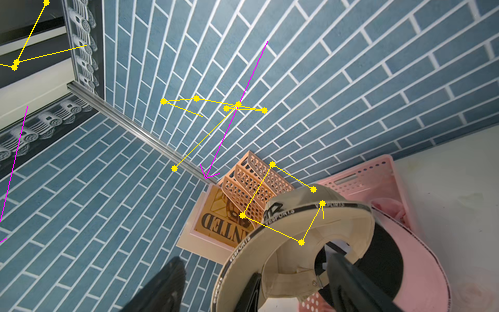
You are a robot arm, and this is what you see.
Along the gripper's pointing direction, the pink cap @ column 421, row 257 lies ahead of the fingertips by 11.5 centimetres.
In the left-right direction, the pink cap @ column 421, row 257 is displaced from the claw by 25.4 centimetres to the right.
